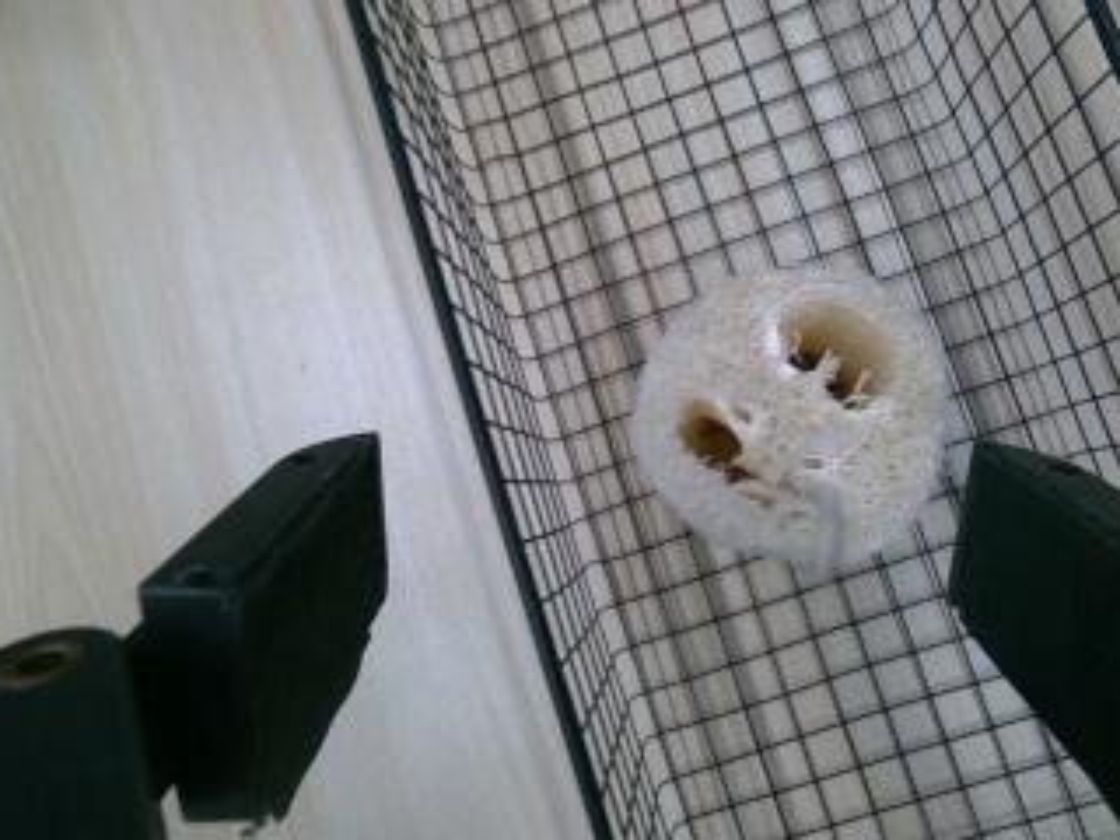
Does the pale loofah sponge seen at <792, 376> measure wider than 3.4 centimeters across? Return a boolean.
True
